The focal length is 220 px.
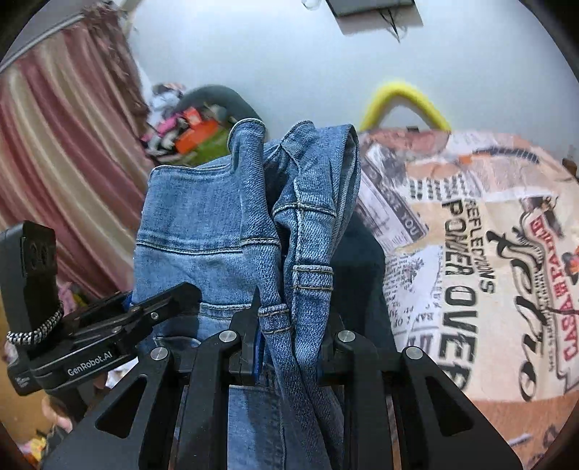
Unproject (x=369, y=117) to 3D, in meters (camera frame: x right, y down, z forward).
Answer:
(0.469, -0.666, 1.025)

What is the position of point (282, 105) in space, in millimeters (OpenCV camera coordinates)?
(-4, -813, 1185)

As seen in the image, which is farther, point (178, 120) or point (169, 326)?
point (178, 120)

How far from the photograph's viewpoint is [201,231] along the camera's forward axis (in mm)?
163

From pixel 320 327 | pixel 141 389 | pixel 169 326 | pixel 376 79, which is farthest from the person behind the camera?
pixel 376 79

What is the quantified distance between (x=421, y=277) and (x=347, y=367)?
0.225 meters

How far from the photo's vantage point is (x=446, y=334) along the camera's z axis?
160 millimetres

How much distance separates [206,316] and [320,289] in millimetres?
103

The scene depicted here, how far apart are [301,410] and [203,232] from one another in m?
0.135

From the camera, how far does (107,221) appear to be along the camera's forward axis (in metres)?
1.113

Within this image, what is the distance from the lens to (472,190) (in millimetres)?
280

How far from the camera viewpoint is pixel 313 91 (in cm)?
104.1

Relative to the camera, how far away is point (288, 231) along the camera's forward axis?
0.331 ft

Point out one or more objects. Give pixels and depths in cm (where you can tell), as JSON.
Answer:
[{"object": "curtain", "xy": [54, 163]}, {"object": "printed newspaper-pattern cover", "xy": [470, 235], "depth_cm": 26.2}, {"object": "jeans", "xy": [224, 231], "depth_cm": 15.3}]

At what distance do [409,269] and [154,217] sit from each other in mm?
300

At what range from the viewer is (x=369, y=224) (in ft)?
1.310

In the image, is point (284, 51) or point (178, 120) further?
point (178, 120)

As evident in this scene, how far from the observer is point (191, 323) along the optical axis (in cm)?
15.9
